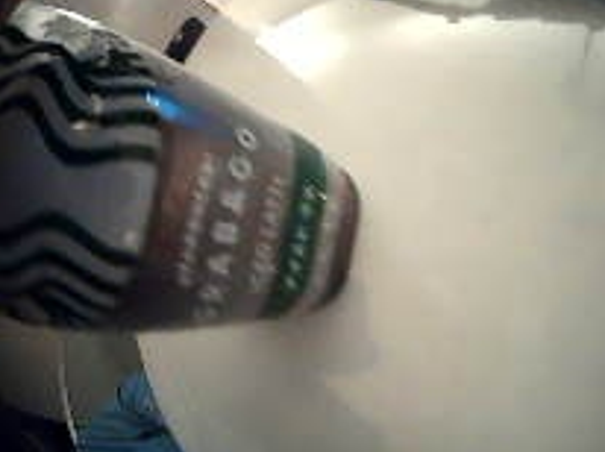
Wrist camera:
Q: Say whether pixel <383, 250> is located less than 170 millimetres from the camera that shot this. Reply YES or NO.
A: YES
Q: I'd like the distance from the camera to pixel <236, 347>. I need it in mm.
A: 118 millimetres
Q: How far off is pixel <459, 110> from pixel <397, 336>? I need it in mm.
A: 82 millimetres
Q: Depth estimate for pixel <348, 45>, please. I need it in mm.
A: 103 millimetres
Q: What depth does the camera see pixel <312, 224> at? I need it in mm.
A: 60 millimetres
